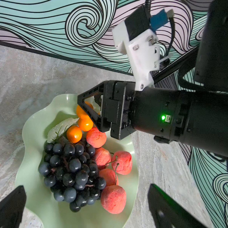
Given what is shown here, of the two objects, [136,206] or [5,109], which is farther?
[136,206]

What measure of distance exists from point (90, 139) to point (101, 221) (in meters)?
0.125

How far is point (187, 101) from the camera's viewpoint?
0.480 feet

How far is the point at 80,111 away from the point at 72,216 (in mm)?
157

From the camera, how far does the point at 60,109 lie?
0.214m

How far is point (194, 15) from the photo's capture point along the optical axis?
450 millimetres

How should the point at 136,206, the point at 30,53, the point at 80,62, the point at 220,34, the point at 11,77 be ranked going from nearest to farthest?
the point at 220,34, the point at 11,77, the point at 30,53, the point at 136,206, the point at 80,62

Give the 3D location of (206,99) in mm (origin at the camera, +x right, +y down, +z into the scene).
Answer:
(83, -12, 140)

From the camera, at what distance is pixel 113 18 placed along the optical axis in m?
0.340

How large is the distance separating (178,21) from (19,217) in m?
0.556

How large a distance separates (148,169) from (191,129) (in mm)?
299

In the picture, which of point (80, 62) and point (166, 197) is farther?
point (80, 62)

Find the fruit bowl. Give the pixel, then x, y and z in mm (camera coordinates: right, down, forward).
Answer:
(34, 138), at (-115, 33, 165)

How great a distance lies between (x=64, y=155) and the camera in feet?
0.629

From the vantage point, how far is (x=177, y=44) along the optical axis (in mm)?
552

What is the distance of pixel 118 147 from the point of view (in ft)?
0.933

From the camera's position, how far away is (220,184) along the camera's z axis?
0.591m

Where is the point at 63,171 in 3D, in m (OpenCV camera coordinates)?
(-0.076, 0.079, 0.177)
